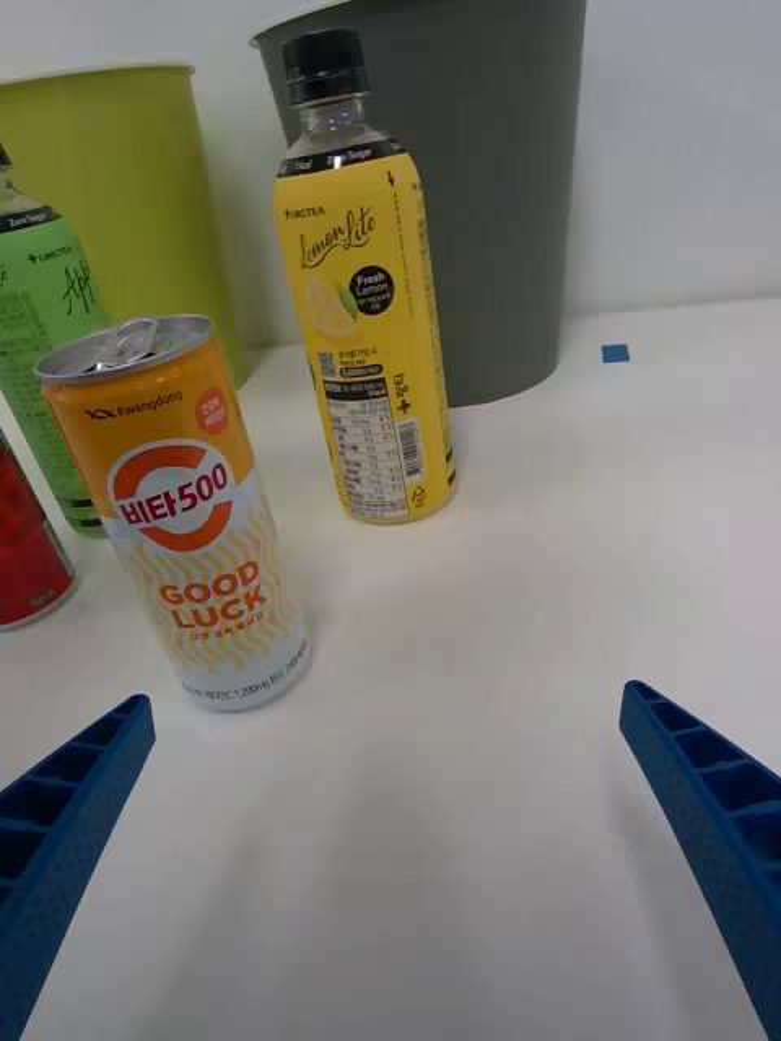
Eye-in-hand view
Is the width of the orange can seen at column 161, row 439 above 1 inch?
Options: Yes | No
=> Yes
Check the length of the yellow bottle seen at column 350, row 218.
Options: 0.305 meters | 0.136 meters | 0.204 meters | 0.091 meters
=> 0.204 meters
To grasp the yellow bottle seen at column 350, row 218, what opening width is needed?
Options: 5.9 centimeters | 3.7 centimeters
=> 5.9 centimeters
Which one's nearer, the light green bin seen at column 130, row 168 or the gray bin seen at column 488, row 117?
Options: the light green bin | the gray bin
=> the gray bin
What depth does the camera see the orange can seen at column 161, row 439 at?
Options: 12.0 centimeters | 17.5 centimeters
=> 17.5 centimeters
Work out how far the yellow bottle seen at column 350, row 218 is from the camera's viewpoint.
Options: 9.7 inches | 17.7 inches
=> 9.7 inches
